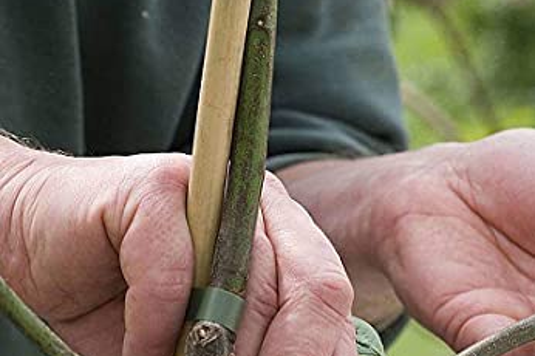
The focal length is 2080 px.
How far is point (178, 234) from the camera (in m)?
0.82
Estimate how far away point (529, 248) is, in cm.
119.7
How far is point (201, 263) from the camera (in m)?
0.83
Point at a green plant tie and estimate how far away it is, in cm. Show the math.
Position in the image: (215, 307)
Edges: (190, 301), (240, 313)
Apparent size = √((240 - 190)² + (313 - 301)²) = 51 px
Real size ≈ 2.0 cm
Distance = focal length · real size / apparent size = 2080 · 2.0 / 51 = 81.6 cm
